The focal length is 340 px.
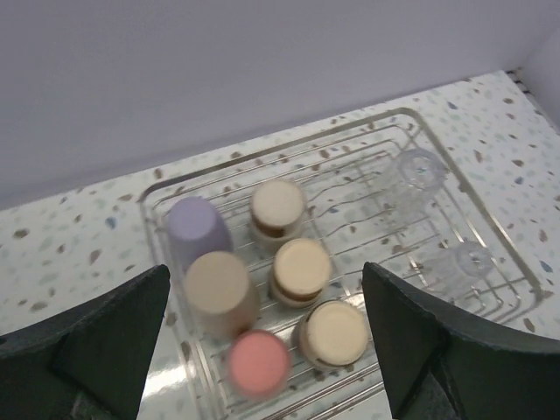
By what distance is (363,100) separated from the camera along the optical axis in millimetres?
621

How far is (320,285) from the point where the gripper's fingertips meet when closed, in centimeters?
23.5

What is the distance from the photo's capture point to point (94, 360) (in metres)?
0.087

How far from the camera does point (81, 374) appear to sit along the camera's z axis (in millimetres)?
81

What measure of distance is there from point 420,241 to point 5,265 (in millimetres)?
598

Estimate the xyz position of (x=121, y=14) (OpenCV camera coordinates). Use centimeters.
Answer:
(-16.7, -20.2, 34.3)

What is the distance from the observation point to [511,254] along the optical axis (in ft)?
1.739

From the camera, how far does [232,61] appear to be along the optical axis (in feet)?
1.455

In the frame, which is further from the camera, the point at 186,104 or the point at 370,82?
the point at 370,82

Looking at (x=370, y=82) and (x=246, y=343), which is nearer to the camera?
(x=246, y=343)

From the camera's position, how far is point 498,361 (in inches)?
2.27

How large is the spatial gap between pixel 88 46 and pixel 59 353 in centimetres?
38.8

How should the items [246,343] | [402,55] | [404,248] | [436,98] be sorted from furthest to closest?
[436,98] → [402,55] → [404,248] → [246,343]

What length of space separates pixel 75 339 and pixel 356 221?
481mm

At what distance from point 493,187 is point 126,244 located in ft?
1.968

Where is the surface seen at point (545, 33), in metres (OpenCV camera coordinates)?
(0.502, -0.346, 0.653)

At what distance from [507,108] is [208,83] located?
574 mm

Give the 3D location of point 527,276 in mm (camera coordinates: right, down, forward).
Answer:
(370, 97, 516)

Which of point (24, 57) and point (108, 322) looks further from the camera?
point (24, 57)

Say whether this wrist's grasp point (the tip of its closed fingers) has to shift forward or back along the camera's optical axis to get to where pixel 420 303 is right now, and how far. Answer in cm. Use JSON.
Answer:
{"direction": "back", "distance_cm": 5.2}

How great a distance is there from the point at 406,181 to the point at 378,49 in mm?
230

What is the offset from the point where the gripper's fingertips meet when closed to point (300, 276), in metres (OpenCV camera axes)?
(0.024, 0.046, 0.225)

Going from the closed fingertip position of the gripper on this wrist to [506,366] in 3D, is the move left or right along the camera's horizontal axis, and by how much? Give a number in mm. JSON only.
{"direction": "right", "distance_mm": 45}

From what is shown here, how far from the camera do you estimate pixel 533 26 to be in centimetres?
61.9

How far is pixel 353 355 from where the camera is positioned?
1.123 feet

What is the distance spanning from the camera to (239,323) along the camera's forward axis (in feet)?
1.200

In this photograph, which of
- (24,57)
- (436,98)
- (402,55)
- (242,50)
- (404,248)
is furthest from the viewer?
(436,98)
